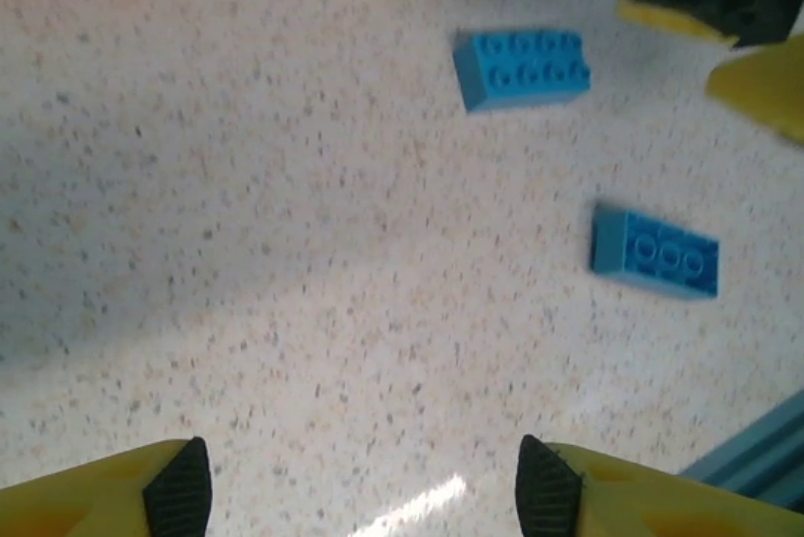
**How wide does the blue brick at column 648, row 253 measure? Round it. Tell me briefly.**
Close to 3 cm.

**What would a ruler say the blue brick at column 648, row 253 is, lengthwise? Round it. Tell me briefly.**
7 cm or so.

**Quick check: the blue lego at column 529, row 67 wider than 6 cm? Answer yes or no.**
No.

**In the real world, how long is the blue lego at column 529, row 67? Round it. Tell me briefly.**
Probably 6 cm.

